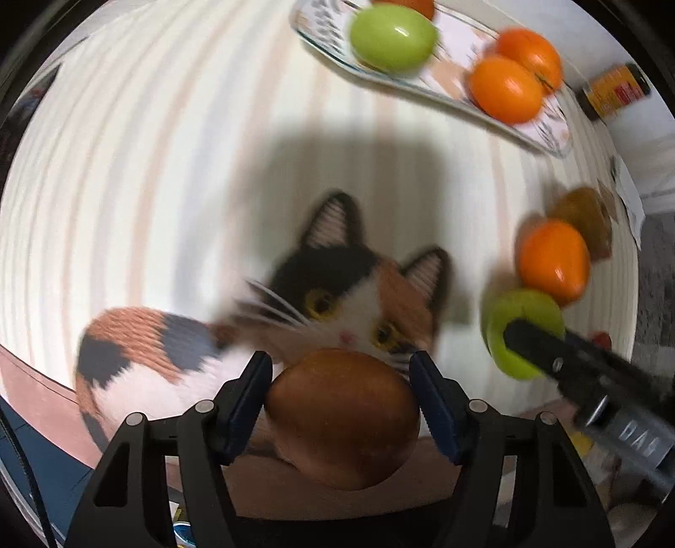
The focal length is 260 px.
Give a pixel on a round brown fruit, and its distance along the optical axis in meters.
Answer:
(343, 417), 0.082 meters

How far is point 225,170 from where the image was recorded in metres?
0.128

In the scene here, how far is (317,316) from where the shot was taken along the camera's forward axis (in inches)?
5.36

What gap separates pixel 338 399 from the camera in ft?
0.277

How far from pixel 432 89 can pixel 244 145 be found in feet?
0.454

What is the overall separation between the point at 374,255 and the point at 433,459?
0.497ft

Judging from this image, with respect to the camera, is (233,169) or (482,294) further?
(482,294)

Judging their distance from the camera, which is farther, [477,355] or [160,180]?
[477,355]

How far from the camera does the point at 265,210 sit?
13.2 cm

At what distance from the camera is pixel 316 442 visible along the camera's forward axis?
80mm

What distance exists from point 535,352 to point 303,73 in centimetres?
21.6

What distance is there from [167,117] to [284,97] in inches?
3.29

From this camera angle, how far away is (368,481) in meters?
0.082

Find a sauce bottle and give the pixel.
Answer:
(613,90)

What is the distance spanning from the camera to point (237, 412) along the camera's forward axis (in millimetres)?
72

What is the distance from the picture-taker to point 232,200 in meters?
0.129

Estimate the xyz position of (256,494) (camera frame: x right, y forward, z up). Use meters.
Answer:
(-0.057, 0.129, -0.144)

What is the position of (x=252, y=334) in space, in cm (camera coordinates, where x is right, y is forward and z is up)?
(-4.6, 13.1, -2.6)

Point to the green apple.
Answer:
(513,360)
